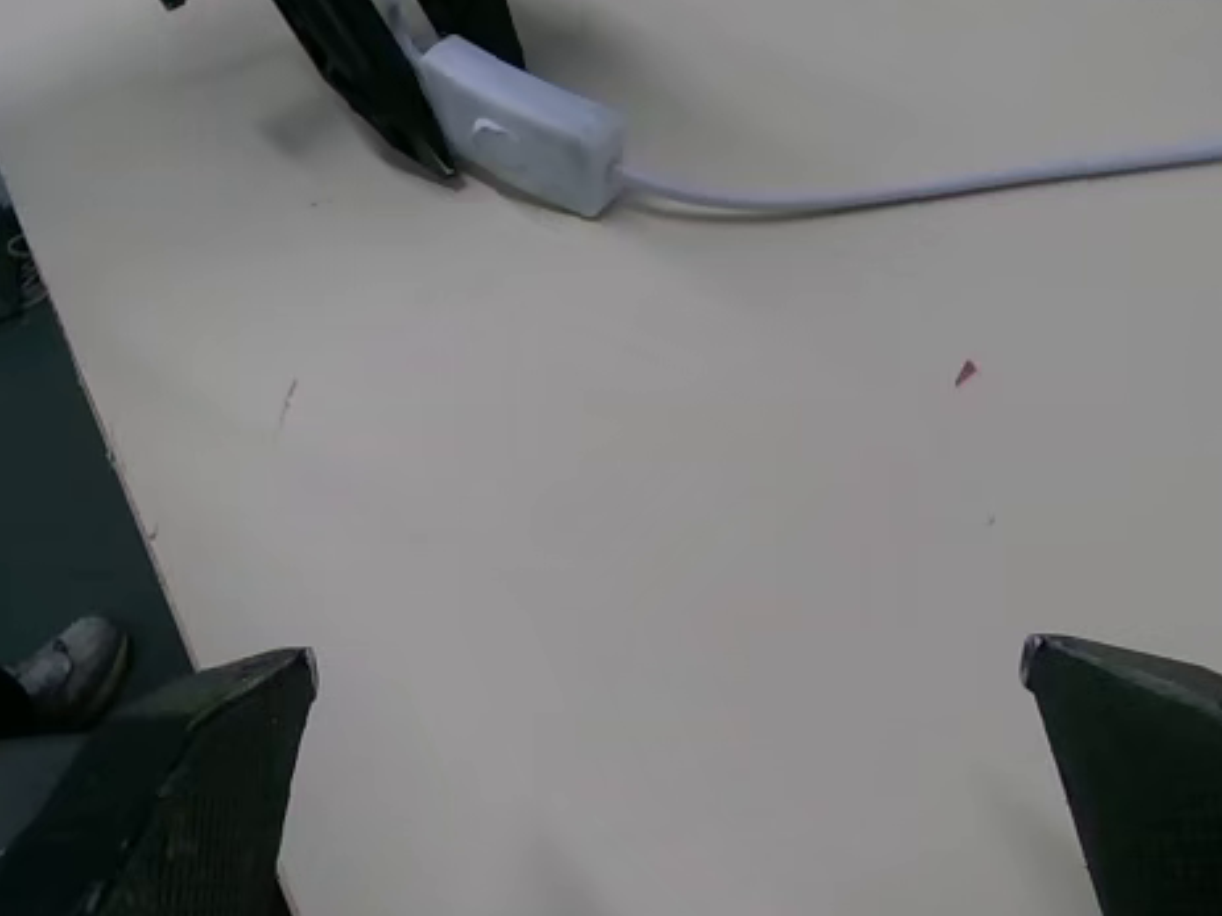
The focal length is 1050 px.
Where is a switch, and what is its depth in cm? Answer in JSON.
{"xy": [523, 130], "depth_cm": 25.2}
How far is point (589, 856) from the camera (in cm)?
17.0
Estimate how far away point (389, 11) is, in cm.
27.0
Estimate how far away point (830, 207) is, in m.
0.25
